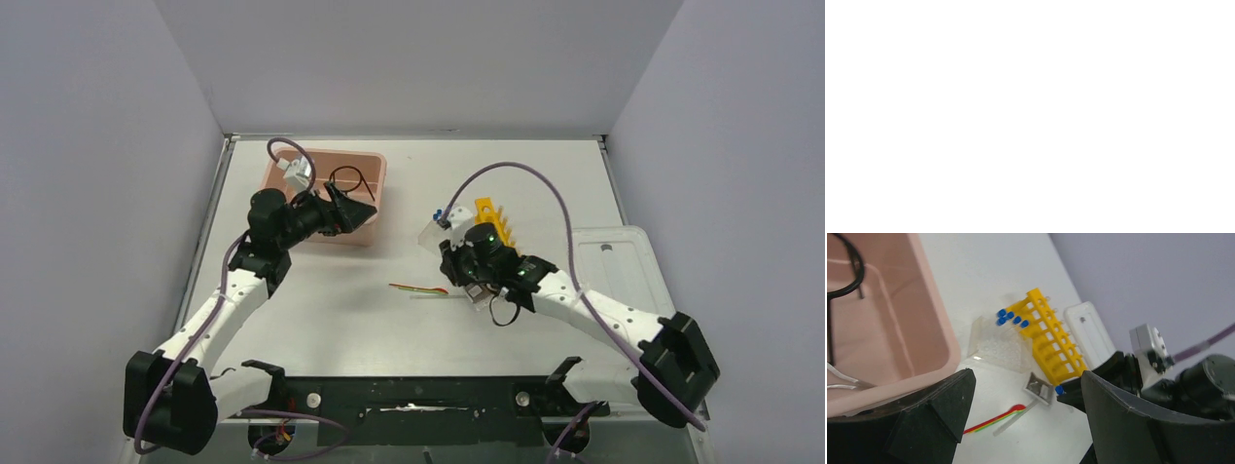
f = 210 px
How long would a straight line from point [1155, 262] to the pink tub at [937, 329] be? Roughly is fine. 719 mm
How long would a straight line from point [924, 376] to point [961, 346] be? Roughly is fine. 203 mm
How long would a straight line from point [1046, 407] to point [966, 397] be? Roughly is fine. 375 mm
